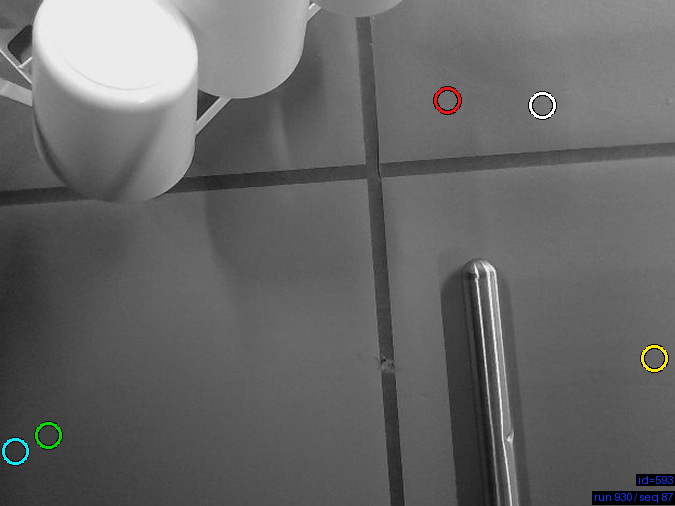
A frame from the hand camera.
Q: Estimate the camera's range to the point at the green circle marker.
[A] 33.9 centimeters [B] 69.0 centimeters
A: A
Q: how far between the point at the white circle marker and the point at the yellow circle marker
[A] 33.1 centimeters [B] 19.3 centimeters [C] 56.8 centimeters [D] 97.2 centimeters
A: B
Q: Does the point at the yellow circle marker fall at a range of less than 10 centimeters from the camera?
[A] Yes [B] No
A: B
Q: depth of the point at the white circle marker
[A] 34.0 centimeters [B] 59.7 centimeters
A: A
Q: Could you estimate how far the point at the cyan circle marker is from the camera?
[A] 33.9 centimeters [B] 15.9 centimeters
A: A
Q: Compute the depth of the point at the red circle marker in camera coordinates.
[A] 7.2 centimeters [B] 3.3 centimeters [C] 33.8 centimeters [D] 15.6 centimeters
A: C
